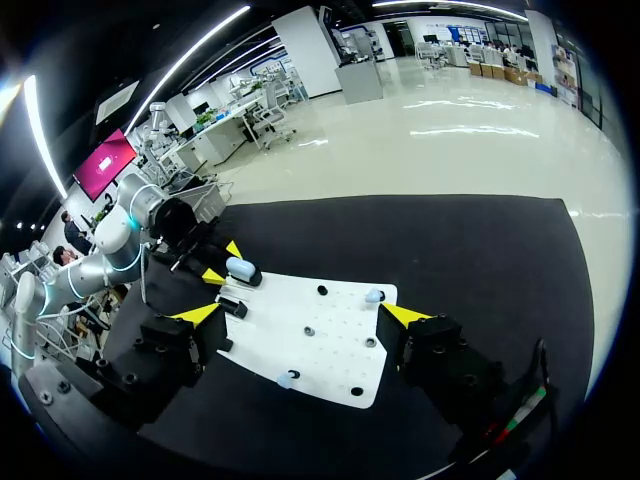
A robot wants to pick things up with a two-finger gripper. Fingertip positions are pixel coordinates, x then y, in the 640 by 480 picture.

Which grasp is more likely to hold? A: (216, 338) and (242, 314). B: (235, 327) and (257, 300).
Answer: B

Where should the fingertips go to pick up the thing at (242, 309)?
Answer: [[240, 331], [251, 295]]

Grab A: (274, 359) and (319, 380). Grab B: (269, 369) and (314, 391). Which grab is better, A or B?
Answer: B

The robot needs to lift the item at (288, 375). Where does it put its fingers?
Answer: [[287, 395], [293, 361]]

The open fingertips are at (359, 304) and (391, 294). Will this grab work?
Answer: Yes

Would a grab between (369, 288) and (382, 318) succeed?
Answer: Yes

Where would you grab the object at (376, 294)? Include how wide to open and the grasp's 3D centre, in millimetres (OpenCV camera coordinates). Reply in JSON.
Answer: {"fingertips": [[362, 296], [389, 308]], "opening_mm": 41, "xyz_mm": [84, 85, 243]}

